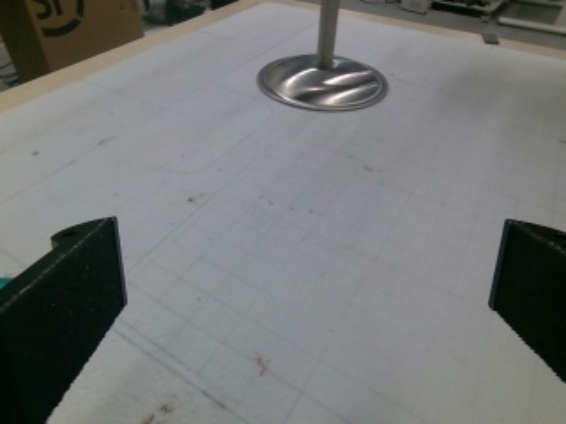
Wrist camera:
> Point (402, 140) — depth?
Approx. 357 millimetres
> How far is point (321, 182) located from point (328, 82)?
Approx. 174 millimetres
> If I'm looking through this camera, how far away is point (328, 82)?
Approx. 428 millimetres
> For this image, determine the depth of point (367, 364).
Approx. 198 millimetres
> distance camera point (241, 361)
Approx. 196 millimetres
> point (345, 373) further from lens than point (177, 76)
No
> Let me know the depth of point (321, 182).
Approx. 306 millimetres
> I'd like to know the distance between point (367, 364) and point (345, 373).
Approx. 12 millimetres
